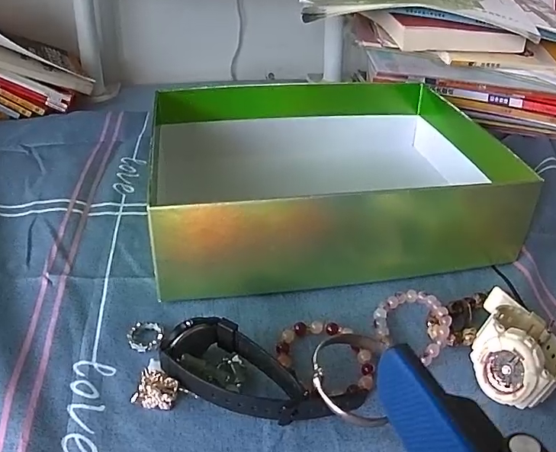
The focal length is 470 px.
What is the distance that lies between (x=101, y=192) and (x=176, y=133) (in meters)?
0.091

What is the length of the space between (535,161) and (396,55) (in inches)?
7.74

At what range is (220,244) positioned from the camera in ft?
0.897

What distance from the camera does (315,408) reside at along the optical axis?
0.760ft

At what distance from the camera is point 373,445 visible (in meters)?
0.219

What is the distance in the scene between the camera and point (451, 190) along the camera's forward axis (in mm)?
285

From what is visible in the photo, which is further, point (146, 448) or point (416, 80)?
point (416, 80)

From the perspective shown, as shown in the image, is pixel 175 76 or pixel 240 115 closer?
pixel 240 115

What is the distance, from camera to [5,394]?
218 millimetres

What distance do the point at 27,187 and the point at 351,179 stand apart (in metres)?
0.309

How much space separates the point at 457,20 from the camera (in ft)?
1.503

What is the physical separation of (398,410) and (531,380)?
16.4 centimetres

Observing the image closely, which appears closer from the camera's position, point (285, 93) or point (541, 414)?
point (541, 414)

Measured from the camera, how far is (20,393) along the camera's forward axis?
22.1 centimetres

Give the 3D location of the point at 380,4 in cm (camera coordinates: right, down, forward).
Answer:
(10.9, -21.4, 41.9)

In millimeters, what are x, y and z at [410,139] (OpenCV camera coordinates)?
(147, -92, 491)

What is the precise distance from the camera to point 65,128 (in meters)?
0.493

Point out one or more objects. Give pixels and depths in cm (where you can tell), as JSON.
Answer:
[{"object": "small ring", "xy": [146, 337]}, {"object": "gold charm", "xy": [157, 390], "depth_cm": 23.0}, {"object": "black watch", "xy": [233, 371], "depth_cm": 24.8}, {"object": "white watch", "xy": [519, 360], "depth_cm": 22.5}, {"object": "empty green box", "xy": [336, 234], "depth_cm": 28.6}, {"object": "metal bangle", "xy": [336, 379]}]
